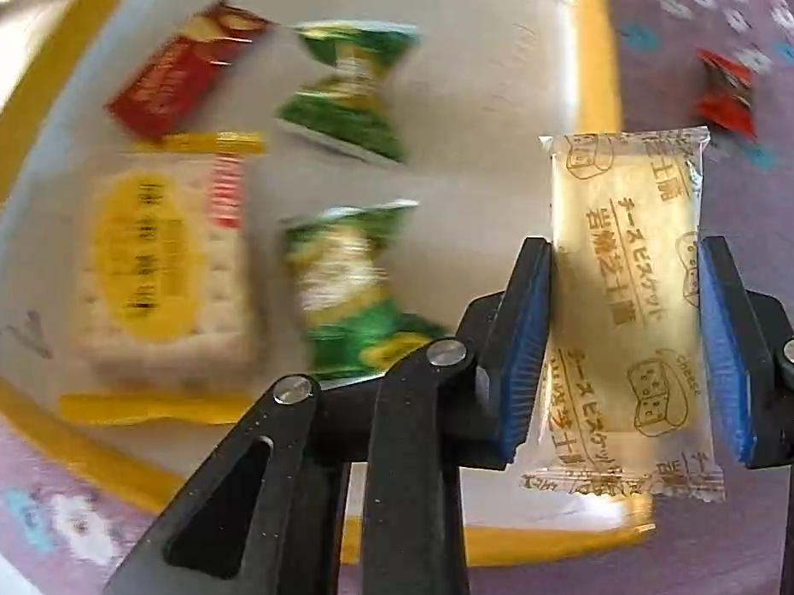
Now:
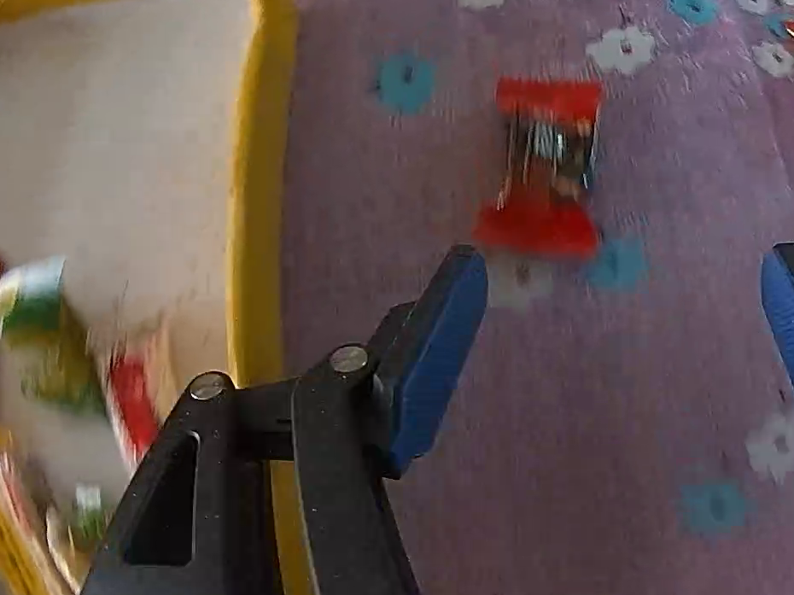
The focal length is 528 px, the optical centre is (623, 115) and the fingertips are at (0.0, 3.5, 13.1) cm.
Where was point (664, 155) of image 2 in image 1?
[780, 118]
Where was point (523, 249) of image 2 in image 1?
[720, 130]
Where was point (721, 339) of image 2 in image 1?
out of view
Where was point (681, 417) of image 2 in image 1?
out of view
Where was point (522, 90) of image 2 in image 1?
[714, 58]
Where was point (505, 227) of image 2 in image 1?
[715, 113]
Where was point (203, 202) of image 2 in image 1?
[510, 51]
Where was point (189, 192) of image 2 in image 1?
[496, 43]
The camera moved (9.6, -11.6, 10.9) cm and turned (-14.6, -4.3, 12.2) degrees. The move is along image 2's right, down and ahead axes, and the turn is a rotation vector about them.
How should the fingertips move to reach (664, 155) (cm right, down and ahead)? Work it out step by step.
Match in image 1: (780, 118)
Lens distortion: small
With the camera's turn undone = (780, 118) rotated by (14.6, 4.3, -12.2) degrees = (813, -61)
Parallax in y = -61 − 155 = -216 px
Pixels from centre = -61 − 115 = -176 px
Depth = (focal length × move down − pixels from centre × move ahead) / parallax = (528 × (-11.6) − (-176) × 10.9) / (-216) = (-6124.8 − (-1918.4)) / (-216) = -4206.4 / (-216) = 19.5 cm
Right of the camera = (x − centre x) × depth / focal length = (664 − 623) × 19.5 / 528 = 1.5 cm
Down from the camera = (y − centre y) × depth / focal length = (155 − 115) × 19.5 / 528 = 1.5 cm
Offset = (right, down, depth) − fingertips = (1.5, 1.5, 19.5) − (0.0, 3.5, 13.1) = (1.5, -2.0, 6.4) cm
If I closed now, would that point be between the fingertips? no
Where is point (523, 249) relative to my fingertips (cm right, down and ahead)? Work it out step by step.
Match in image 1: (720, 130)
Lens distortion: small
With the camera's turn undone = (720, 130) rotated by (14.6, 4.3, -12.2) degrees = (751, -33)
Parallax in y = -33 − 249 = -282 px
Pixels from centre = -33 − 115 = -148 px
Depth = (focal length × move down − pixels from centre × move ahead) / parallax = (528 × (-11.6) − (-148) × 10.9) / (-282) = (-6124.8 − (-1613.2)) / (-282) = -4511.6 / (-282) = 16.0 cm
Right of the camera ≈ -3.1 cm
Down from the camera ≈ 4.2 cm
Offset = (right, down, depth) − fingertips = (-3.1, 4.2, 16.0) − (0.0, 3.5, 13.1) = (-3.1, 0.7, 2.9) cm
If I closed now, would that point be between the fingertips? no
